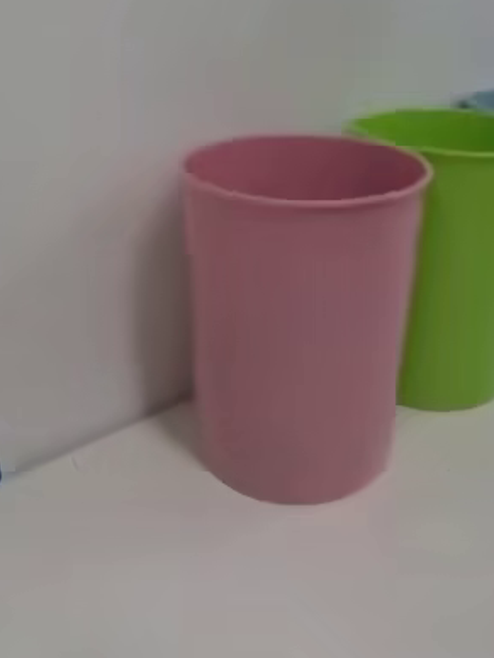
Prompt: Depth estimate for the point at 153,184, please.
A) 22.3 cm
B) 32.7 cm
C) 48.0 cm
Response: C

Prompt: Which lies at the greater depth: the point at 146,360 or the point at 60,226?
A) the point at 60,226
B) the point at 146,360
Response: B

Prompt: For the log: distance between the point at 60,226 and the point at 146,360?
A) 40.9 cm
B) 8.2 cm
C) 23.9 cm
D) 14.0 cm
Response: D

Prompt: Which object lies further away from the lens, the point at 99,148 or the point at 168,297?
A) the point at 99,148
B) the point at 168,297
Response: B

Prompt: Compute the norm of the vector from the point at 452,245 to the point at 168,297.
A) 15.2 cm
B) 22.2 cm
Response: B

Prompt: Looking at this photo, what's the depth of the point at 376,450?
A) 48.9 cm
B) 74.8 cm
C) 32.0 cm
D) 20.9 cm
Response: A

